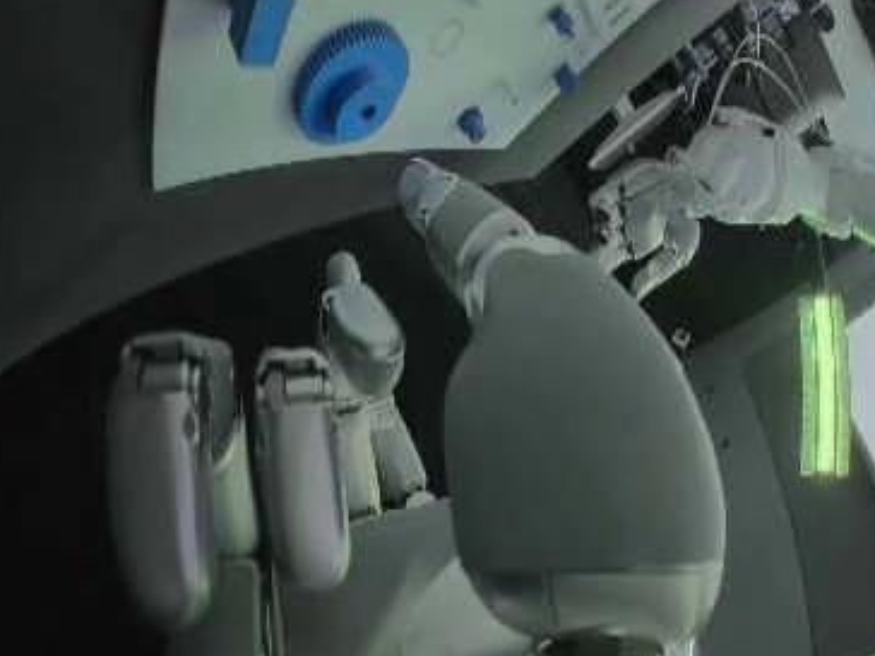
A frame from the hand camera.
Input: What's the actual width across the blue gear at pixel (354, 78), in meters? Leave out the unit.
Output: 0.058
